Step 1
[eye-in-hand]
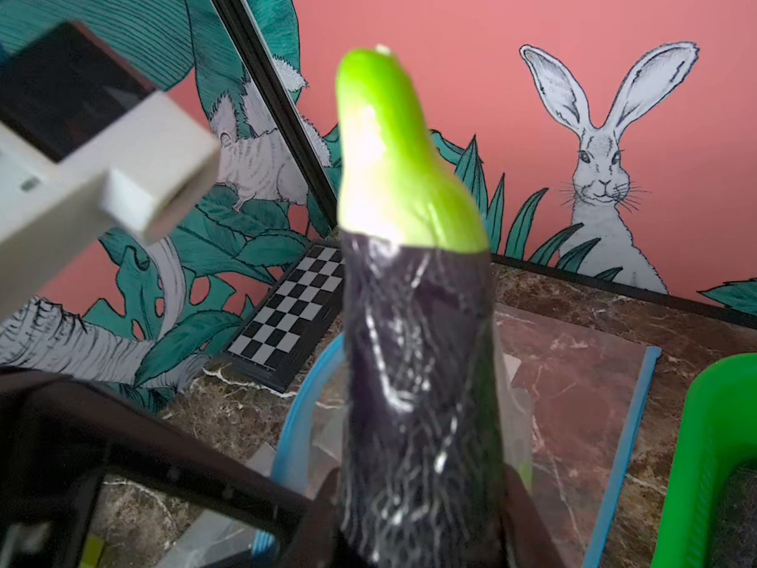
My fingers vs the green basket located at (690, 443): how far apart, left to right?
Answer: Roughly 8.1 inches to the right for the green basket located at (690, 443).
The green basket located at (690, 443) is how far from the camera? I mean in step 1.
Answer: It's about 12.4 inches away.
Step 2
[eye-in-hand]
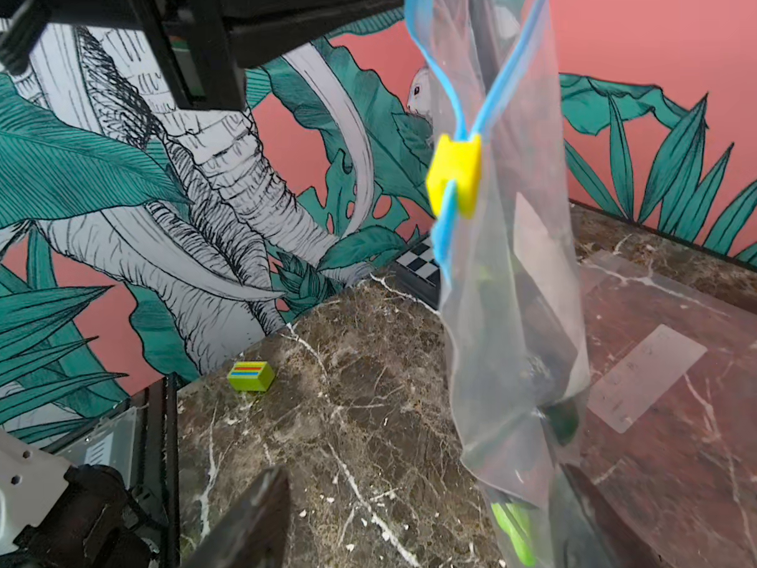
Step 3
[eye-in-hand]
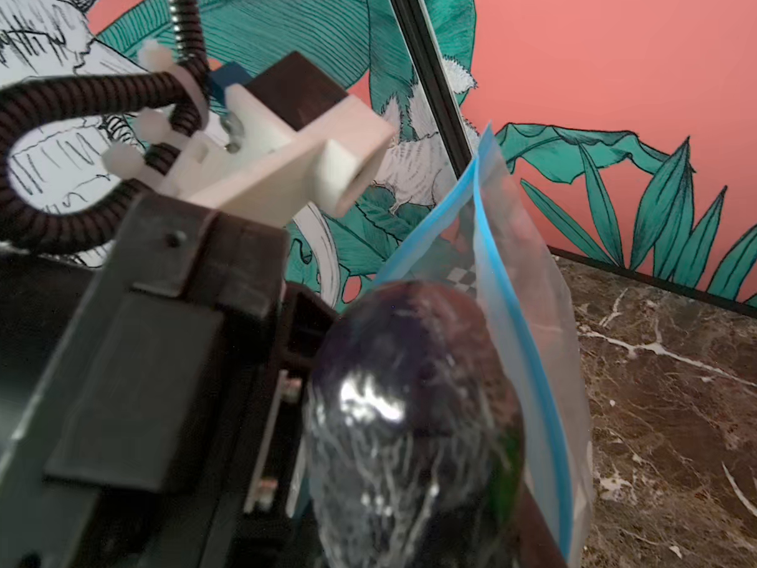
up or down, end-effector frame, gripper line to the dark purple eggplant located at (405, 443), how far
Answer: That's 1.5 inches up, gripper frame.
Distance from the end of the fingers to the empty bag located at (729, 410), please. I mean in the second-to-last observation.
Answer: Roughly 17.0 inches.
